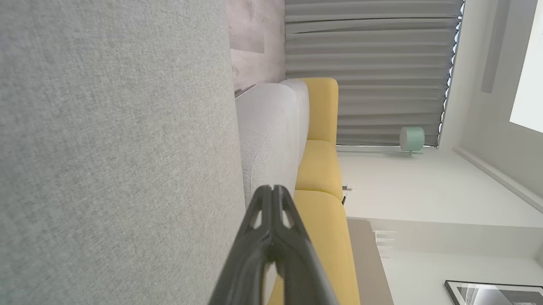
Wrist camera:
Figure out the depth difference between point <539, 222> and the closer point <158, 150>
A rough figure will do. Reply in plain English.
About 5 ft.
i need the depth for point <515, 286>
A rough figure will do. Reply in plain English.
Looks like 5 ft.
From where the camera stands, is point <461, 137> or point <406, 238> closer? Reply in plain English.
It's point <406, 238>.
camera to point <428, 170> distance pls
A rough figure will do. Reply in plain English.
Around 9 ft.
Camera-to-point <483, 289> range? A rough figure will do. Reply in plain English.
Estimated at 5 ft.
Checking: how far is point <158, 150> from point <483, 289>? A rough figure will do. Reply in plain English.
My estimate is 7 ft.
